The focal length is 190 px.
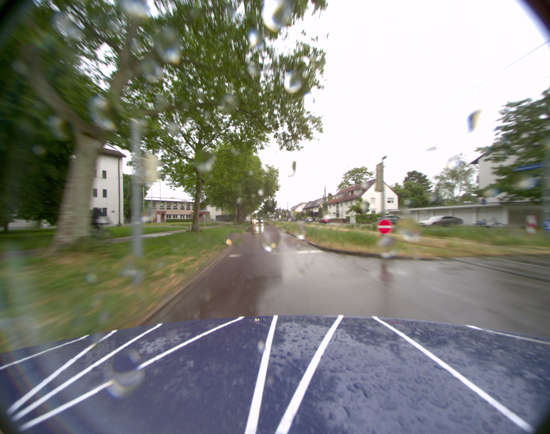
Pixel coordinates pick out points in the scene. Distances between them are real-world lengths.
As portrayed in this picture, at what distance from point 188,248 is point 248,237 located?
8.01 m

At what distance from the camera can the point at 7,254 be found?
23.7 ft

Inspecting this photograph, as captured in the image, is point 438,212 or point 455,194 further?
point 455,194

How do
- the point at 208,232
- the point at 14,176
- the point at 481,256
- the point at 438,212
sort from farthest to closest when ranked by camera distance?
the point at 438,212 → the point at 208,232 → the point at 14,176 → the point at 481,256

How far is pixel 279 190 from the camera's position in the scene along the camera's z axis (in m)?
46.1

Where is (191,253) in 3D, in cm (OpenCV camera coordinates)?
(-373, 152, 851)

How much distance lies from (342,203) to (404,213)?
84.0 ft

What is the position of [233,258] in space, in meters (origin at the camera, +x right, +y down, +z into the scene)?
(-1.80, 1.67, 8.13)

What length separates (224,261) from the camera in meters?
7.66

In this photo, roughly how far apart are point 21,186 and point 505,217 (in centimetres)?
3666

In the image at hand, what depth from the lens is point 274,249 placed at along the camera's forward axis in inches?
394

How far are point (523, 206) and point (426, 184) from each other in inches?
2588

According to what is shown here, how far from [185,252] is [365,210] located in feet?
131

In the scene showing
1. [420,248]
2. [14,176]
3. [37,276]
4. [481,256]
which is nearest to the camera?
[37,276]

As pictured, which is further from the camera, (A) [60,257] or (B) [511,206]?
(B) [511,206]

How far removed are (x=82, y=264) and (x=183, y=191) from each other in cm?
3334

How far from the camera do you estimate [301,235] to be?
1477cm

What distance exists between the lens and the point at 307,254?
8.38 meters

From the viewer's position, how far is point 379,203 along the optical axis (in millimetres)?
46835

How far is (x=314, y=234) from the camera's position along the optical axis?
12.9m

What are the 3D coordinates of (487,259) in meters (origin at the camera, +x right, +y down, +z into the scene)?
(7.19, 1.38, 6.57)

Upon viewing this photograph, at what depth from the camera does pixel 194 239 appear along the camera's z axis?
12.8 metres

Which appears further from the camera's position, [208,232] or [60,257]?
[208,232]
